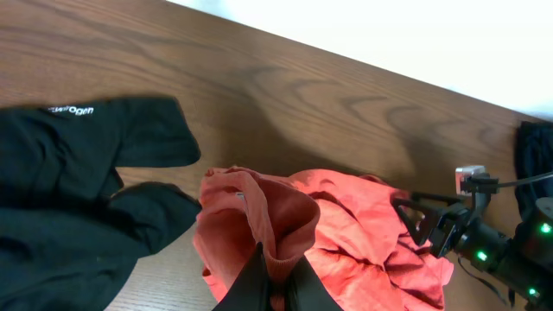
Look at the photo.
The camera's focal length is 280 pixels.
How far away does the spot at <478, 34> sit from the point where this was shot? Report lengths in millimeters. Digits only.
462
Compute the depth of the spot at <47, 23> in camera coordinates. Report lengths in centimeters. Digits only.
42.9
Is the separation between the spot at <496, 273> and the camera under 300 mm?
no
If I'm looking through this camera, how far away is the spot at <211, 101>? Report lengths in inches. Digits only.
18.5
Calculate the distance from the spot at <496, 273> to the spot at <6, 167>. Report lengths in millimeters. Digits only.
638
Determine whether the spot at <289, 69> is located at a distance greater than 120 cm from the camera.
no
